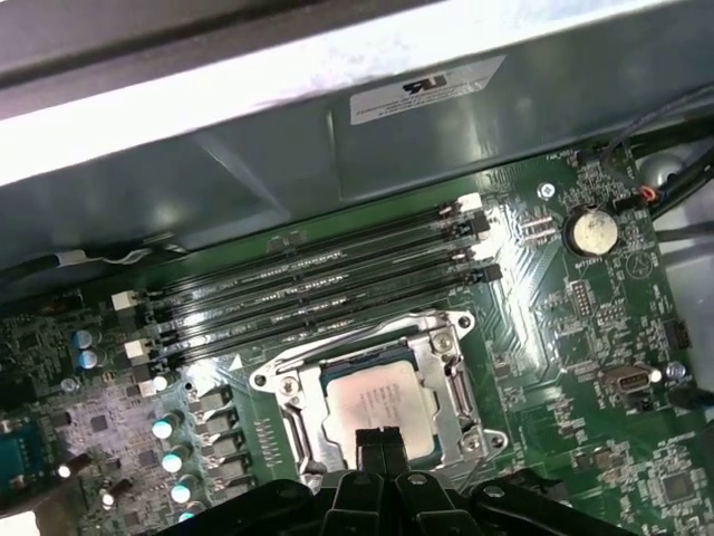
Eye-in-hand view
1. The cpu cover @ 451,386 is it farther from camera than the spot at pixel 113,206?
yes
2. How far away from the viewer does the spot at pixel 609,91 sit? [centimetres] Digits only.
13.1
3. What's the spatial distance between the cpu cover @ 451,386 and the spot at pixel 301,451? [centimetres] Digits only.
7.1
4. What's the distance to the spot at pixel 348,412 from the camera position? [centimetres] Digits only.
19.0
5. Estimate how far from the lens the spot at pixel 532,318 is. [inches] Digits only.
7.8
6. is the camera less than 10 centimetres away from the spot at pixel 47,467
no
